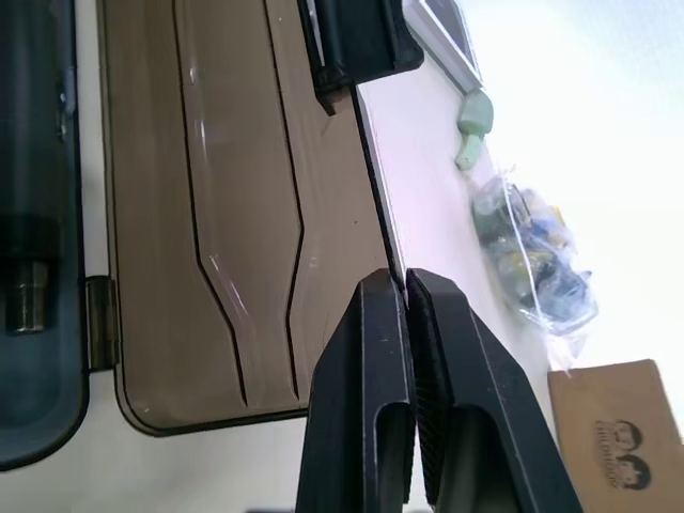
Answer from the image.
What is the depth value of the point at (57, 454)?
118 mm
The point at (389, 286) closer than the point at (139, 289)? Return a boolean.
True
Which one is farther, camera-wise: the point at (288, 341) or the point at (317, 419)?
The point at (288, 341)
